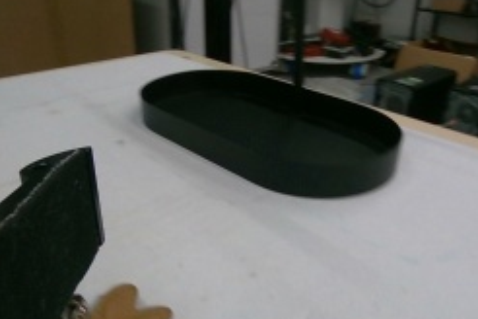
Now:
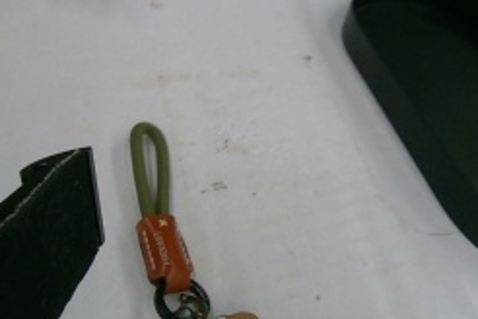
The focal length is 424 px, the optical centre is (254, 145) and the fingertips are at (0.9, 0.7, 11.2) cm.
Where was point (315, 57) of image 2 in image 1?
[126, 139]
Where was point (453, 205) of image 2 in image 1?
[265, 178]
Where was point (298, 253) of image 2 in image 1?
[153, 246]
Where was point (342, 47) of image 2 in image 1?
[147, 128]
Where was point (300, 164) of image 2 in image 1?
[136, 198]
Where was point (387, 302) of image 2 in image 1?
[236, 246]
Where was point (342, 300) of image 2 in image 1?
[201, 259]
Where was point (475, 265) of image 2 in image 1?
[293, 204]
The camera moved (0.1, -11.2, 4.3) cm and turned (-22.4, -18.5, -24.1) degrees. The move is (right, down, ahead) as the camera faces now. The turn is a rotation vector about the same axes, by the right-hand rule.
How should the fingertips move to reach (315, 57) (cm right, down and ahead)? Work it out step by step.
In image 1: (126, 139)
Lens distortion: small
Without the rotation = (126, 139) rotated by (22.4, 18.5, 24.1) degrees = (310, -57)
Disparity in y = -57 - 57 = -114 px
Pixels from centre = -57 - 145 = -202 px
Depth = (focal length * move down - pixels from centre * move ahead) / disparity = (424 * (-11.2) - (-202) * 4.3) / (-114) = (-4748.8 - (-868.6)) / (-114) = -3880.2 / (-114) = 34.0 cm
Right of the camera = (x - centre x) * depth / focal length = (315 - 254) * 34.0 / 424 = 4.9 cm
Down from the camera = (y - centre y) * depth / focal length = (57 - 145) * 34.0 / 424 = -7.1 cm
Offset = (right, down, depth) - fingertips = (4.9, -7.1, 34.0) - (0.9, 0.7, 11.2) = (4.0, -7.8, 22.8) cm
Would the fingertips close on that exact spot? no
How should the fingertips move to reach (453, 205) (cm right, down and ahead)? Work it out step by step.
In image 1: (265, 178)
Lens distortion: small
Without the rotation = (265, 178) rotated by (22.4, 18.5, 24.1) degrees = (430, 41)
Disparity in y = 41 - 205 = -164 px
Pixels from centre = 41 - 145 = -104 px
Depth = (focal length * move down - pixels from centre * move ahead) / disparity = (424 * (-11.2) - (-104) * 4.3) / (-164) = (-4748.8 - (-447.2)) / (-164) = -4301.6 / (-164) = 26.2 cm
Right of the camera = (x - centre x) * depth / focal length = (453 - 254) * 26.2 / 424 = 12.3 cm
Down from the camera = (y - centre y) * depth / focal length = (205 - 145) * 26.2 / 424 = 3.7 cm
Offset = (right, down, depth) - fingertips = (12.3, 3.7, 26.2) - (0.9, 0.7, 11.2) = (11.4, 3.0, 15.0) cm
Would the fingertips close on that exact spot? no
